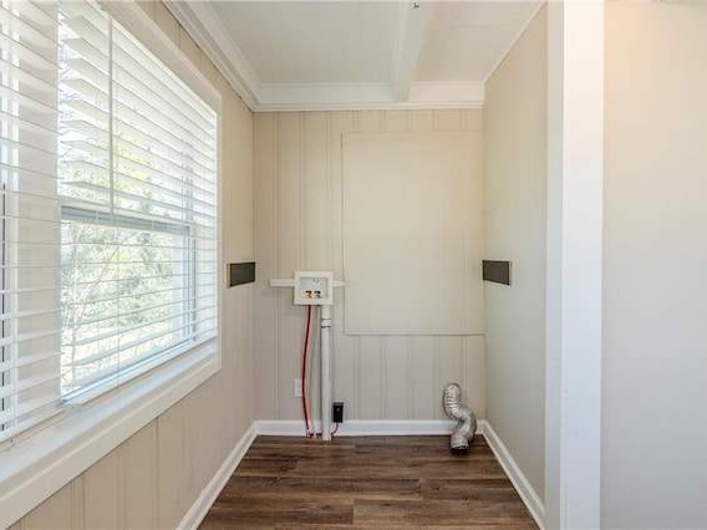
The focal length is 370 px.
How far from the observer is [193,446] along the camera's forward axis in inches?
67.0

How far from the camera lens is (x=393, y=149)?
98.6 inches

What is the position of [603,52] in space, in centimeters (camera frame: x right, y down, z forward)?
(94, -80, 136)

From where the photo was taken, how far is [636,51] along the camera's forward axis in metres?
1.40

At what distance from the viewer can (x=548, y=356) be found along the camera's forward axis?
4.88 feet

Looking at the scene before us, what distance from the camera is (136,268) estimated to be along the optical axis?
137cm

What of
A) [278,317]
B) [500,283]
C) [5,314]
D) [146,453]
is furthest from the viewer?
[278,317]

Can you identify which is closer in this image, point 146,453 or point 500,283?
point 146,453

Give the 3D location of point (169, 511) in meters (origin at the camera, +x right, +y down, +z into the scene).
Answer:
(-0.75, 1.01, 1.51)

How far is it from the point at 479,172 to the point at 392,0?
1230 millimetres

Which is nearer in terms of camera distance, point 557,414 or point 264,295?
point 557,414

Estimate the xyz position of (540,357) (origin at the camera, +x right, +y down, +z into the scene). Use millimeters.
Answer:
(872, 431, 1682)

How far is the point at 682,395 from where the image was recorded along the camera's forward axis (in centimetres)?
141

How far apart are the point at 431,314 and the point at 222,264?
139 centimetres

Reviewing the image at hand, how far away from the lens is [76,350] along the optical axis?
1105 mm

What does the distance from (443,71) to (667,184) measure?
142cm

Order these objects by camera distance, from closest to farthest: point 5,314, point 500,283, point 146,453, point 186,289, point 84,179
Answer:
point 5,314 < point 84,179 < point 146,453 < point 186,289 < point 500,283

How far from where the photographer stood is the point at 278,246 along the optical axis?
255 centimetres

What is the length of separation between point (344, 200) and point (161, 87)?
50.9 inches

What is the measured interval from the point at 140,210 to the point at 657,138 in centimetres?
199

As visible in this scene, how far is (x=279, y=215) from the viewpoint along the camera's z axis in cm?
255

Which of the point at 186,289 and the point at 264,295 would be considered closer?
the point at 186,289

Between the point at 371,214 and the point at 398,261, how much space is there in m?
0.38
